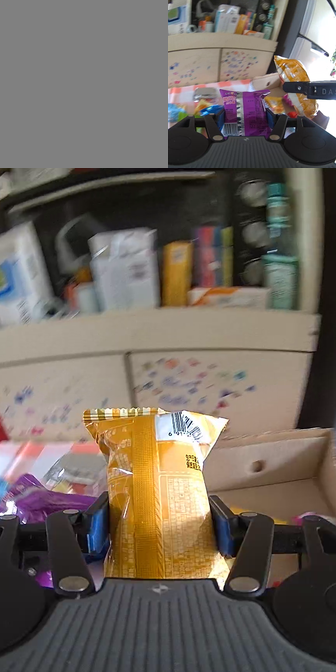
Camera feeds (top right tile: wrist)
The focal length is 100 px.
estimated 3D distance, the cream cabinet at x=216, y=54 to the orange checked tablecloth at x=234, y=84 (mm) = 156
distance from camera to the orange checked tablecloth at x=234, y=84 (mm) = 428
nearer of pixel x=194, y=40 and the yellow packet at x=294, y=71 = yellow packet at x=294, y=71
